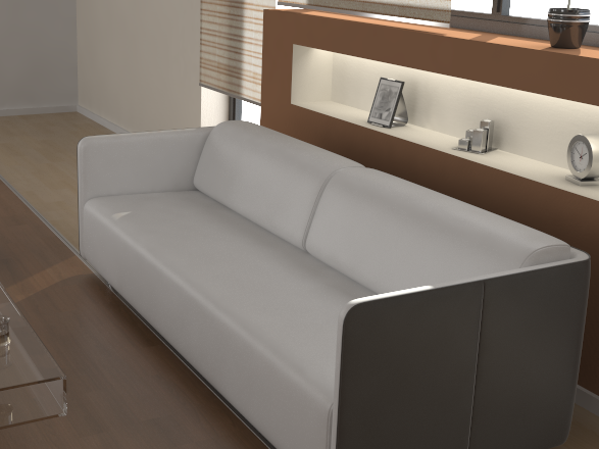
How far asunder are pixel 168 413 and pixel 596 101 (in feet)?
5.81

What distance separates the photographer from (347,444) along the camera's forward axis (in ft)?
8.03

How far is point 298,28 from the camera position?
4.61m

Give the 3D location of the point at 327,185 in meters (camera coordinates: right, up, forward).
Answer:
(0.11, 0.15, 3.54)

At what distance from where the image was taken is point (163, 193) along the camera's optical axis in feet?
14.2

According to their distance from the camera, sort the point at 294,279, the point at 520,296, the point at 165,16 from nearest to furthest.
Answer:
the point at 520,296 → the point at 294,279 → the point at 165,16

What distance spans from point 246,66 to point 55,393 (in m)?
2.99

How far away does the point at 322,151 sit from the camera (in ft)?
12.5

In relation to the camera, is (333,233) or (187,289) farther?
(333,233)

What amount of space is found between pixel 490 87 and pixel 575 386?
1444 mm

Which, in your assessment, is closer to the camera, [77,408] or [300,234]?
[77,408]

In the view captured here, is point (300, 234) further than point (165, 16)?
No

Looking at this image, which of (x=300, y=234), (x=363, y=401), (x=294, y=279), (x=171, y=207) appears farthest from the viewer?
(x=171, y=207)

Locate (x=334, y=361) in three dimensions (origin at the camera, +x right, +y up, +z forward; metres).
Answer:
(0.10, -0.39, 2.64)

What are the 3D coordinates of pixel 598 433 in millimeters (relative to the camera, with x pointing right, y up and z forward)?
(984, -687, 3111)

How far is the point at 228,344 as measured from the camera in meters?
2.94

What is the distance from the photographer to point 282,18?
4.74 metres

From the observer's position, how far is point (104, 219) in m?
3.92

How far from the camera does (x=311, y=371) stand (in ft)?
8.46

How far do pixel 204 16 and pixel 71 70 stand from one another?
287cm

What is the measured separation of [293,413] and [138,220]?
4.92ft

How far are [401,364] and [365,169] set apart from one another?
4.00ft

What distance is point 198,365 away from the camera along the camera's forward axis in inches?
125
